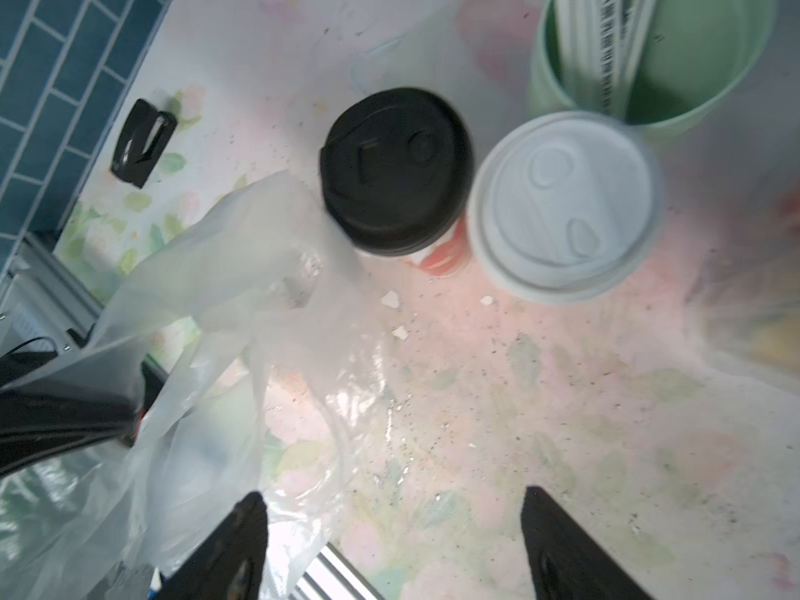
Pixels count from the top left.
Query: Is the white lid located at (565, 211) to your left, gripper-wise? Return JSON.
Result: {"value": false}
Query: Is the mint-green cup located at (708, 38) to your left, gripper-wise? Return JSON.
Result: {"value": false}
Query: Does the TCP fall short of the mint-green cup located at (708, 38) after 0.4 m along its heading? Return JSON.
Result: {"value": false}
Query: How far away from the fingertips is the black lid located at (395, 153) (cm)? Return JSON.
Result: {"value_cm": 15.6}
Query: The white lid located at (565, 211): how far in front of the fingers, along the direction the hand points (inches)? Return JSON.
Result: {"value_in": 4.0}
